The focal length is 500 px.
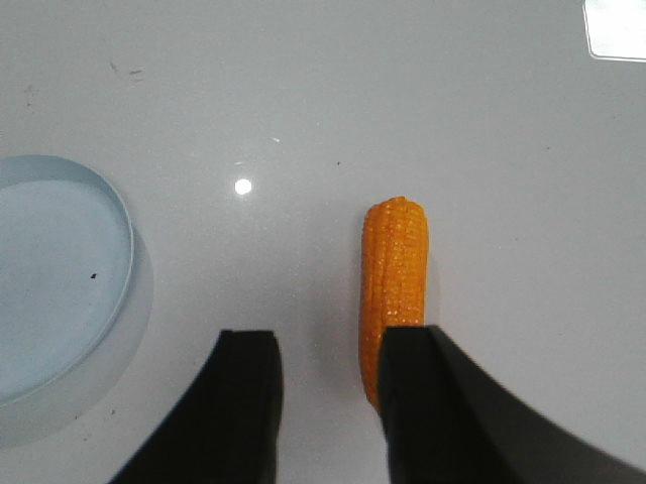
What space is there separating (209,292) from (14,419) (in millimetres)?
142

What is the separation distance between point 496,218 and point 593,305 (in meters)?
0.084

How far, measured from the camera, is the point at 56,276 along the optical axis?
35.5cm

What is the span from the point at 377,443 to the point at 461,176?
19.9cm

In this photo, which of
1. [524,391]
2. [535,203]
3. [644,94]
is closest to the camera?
[524,391]

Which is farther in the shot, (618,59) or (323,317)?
(618,59)

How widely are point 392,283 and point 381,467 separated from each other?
0.108 meters

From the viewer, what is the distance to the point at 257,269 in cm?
35.2

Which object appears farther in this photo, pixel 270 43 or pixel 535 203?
pixel 270 43

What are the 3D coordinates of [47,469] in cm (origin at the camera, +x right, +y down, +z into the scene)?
(-16.5, 14.5, 30.3)

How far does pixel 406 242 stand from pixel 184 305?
6.21 inches

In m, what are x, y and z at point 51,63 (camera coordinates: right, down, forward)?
(-0.236, -0.148, 0.443)

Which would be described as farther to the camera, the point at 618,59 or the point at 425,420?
the point at 618,59

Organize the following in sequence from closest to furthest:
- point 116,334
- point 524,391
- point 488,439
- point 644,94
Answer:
point 488,439 → point 524,391 → point 116,334 → point 644,94

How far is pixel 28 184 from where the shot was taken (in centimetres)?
39.0

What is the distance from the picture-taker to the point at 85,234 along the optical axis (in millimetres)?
369

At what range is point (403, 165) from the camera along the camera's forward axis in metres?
0.384

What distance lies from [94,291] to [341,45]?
0.935ft

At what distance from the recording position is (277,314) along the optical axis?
13.33 inches

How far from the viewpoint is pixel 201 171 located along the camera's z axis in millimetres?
389

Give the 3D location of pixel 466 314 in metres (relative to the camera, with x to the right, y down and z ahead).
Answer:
(0.098, 0.056, 0.333)

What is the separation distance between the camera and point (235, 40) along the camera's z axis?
0.446m

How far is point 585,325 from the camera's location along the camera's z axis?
1.074ft
